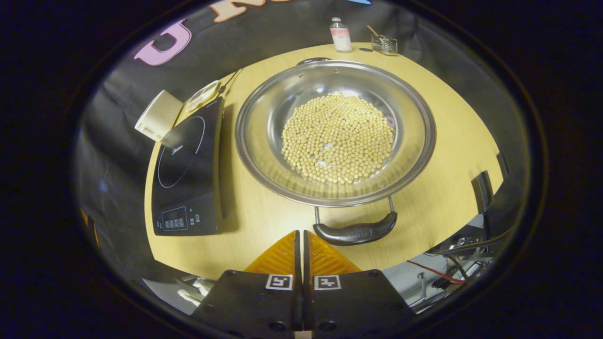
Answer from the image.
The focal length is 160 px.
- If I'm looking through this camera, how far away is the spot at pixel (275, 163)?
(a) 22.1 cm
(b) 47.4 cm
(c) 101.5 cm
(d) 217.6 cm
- a
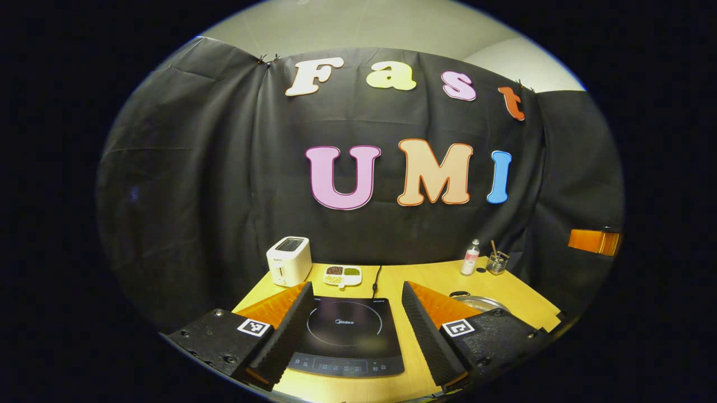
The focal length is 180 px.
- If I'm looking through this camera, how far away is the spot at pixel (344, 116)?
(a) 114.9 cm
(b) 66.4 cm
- b
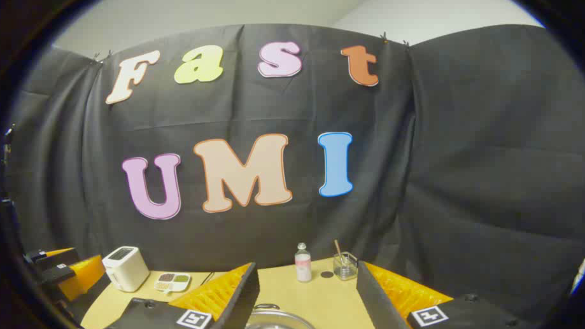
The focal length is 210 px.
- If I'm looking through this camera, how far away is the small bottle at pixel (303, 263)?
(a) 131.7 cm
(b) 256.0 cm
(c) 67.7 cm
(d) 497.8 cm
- c
